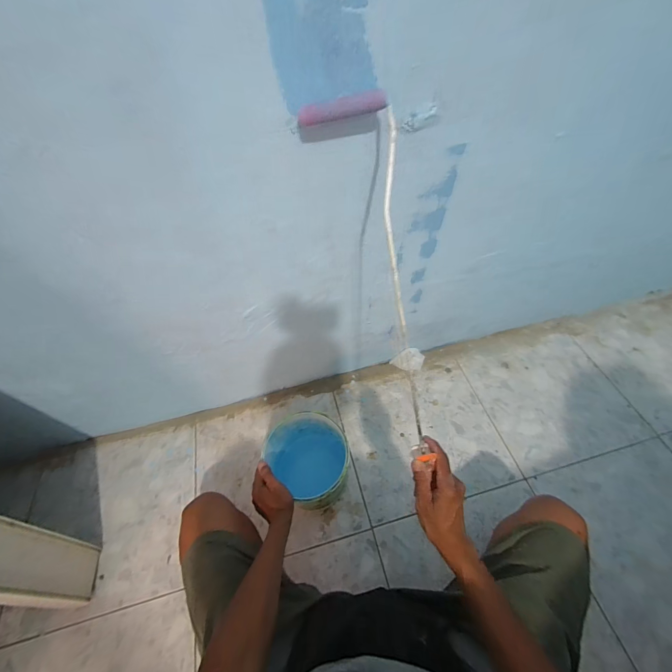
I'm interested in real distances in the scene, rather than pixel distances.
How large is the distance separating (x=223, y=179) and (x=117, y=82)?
5.32 inches

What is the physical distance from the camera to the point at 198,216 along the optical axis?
461 mm

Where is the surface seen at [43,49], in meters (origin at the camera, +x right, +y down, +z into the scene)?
(-0.283, -0.277, 0.298)

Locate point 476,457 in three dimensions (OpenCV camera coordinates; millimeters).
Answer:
(367, 317, 802)

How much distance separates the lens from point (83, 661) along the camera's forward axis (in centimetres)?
61.4

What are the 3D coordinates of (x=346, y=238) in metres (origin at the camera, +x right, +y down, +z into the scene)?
(0.018, -0.172, 0.544)

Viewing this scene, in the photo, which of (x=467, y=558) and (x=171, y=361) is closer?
(x=467, y=558)

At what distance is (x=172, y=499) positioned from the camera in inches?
30.34

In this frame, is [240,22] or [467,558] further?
[467,558]

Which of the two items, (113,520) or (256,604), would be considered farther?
(113,520)

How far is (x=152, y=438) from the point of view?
2.821 ft

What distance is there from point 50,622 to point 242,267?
0.84m

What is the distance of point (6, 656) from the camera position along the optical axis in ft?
2.03

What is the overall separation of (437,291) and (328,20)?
0.54m

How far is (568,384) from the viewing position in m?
0.90

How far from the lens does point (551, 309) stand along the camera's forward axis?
38.69 inches

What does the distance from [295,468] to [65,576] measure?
50.4cm

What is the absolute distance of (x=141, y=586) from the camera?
0.68 metres

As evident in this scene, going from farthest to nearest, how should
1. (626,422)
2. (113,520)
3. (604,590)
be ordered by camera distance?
1. (626,422)
2. (113,520)
3. (604,590)

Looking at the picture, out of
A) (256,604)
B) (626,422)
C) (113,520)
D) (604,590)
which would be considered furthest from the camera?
(626,422)

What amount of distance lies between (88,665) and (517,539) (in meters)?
0.86

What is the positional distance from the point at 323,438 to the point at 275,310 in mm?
381

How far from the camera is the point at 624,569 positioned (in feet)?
2.15
